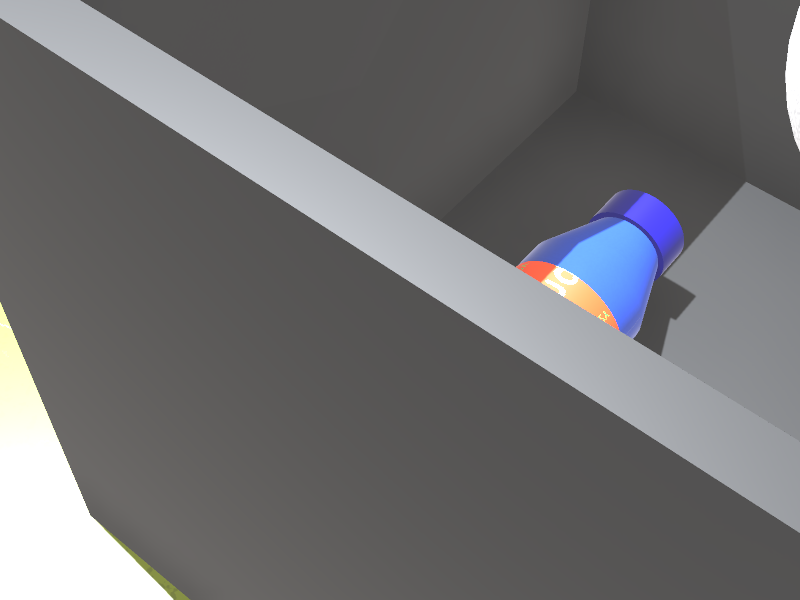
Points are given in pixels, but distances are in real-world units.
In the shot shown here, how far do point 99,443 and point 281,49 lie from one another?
0.112 metres

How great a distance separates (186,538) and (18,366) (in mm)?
125

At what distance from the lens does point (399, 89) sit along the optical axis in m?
0.380

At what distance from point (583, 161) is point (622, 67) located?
0.125 ft

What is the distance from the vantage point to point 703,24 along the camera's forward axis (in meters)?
0.433

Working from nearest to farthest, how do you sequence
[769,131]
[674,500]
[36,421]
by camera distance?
[674,500] → [36,421] → [769,131]

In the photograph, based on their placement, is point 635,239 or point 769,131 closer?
point 635,239

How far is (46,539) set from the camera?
382 millimetres

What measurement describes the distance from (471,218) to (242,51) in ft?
0.548

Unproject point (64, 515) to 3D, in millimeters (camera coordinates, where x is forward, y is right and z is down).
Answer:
(387, -104, 67)

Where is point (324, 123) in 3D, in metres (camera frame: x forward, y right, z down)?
(0.355, -0.021, -0.050)

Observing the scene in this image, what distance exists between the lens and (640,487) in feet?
0.521

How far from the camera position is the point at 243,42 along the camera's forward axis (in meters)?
0.305

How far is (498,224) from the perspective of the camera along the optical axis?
1.493ft

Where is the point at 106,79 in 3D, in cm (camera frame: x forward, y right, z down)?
(18.7, -4.4, -3.3)

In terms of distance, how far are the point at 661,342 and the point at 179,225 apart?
10.08 inches

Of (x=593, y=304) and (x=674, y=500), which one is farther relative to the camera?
(x=593, y=304)

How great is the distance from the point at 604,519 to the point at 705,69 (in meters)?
0.308

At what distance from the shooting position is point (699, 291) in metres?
0.437

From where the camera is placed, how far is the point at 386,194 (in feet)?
0.569

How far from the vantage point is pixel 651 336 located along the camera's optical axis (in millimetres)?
425

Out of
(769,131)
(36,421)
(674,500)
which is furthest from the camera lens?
(769,131)

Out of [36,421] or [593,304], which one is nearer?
[593,304]
